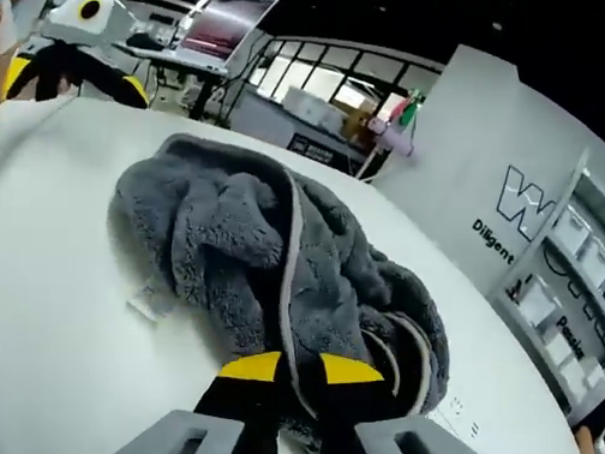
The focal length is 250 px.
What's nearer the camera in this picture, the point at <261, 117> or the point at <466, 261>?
The point at <466, 261>.

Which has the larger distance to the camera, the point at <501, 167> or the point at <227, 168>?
The point at <501, 167>.

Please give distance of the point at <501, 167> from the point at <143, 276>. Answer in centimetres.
Around 269 cm.

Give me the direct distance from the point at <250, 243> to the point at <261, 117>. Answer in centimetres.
Around 259 cm.

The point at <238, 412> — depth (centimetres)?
Around 6 cm.

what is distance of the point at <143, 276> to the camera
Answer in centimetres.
Around 15 cm.

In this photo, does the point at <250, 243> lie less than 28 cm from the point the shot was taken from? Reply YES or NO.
YES.

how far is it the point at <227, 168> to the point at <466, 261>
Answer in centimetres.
Around 249 cm.

